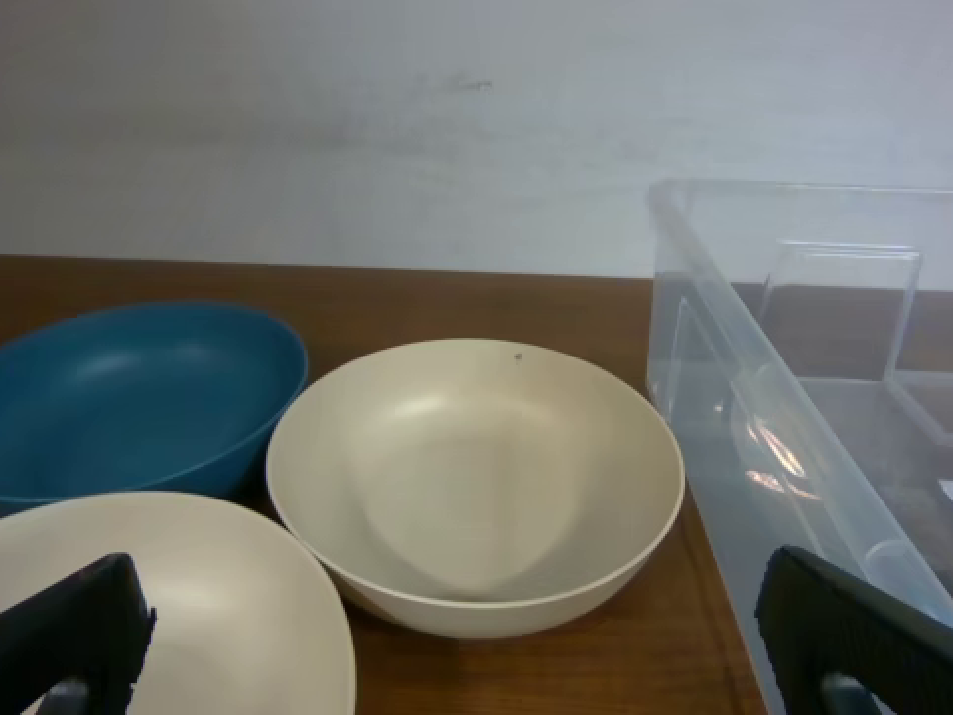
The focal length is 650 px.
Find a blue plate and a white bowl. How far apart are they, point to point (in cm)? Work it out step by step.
Blue plate: at (134, 398), depth ≈ 42.6 cm
White bowl: at (473, 465), depth ≈ 37.3 cm
Difference across the image ≈ 22.7 cm
Depth difference = 42.6 − 37.3 = 5.3 cm
Distance = √(difference across the image² + depth difference²) = √(22.7² + 5.3²) = 23.3 cm
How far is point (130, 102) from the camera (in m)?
0.569
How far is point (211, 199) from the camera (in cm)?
60.9
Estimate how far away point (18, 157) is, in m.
0.601
